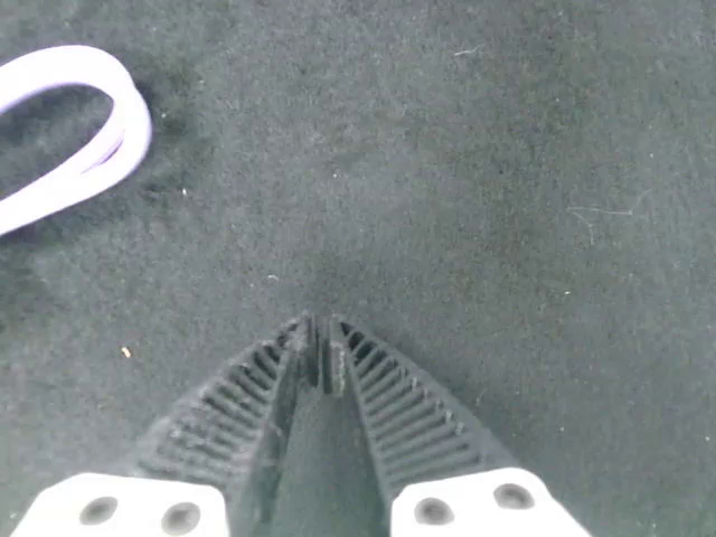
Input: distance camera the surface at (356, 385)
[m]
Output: Its depth is about 0.112 metres.
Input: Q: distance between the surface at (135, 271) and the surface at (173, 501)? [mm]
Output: Just about 82 millimetres.
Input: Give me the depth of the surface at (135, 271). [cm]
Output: About 14.2 centimetres.
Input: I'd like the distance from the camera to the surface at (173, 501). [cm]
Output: About 7.5 centimetres from the camera.
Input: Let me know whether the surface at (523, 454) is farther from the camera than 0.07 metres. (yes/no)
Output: Yes
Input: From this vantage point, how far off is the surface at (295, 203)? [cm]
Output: Estimated at 14.6 centimetres.
